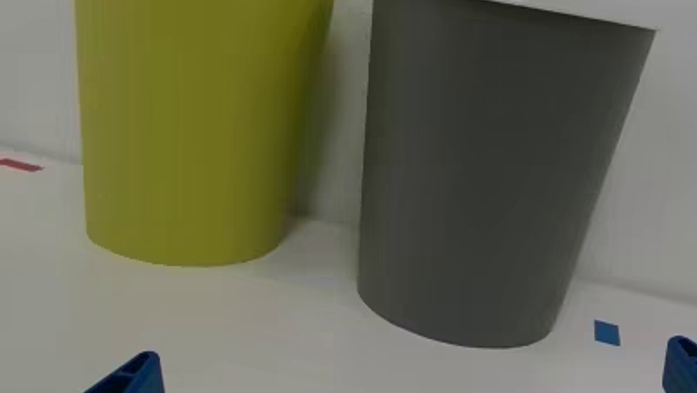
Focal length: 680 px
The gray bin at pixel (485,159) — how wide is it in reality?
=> 16.0 cm
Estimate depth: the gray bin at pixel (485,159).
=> 42.2 cm
